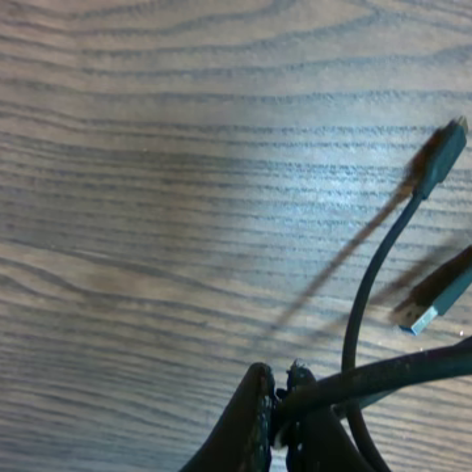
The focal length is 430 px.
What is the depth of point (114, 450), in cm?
16.8
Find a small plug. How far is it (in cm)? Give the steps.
Location: (435, 294)
Edges: (430, 275), (455, 300)
Size in pixels = √((455 - 430)² + (300 - 275)²) = 35 px
True size ≈ 1.5 cm
Distance = focal length · true size / size in pixels = 430 · 1.5 / 35 = 18.4 cm
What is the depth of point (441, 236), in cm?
18.1
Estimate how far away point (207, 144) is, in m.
0.168
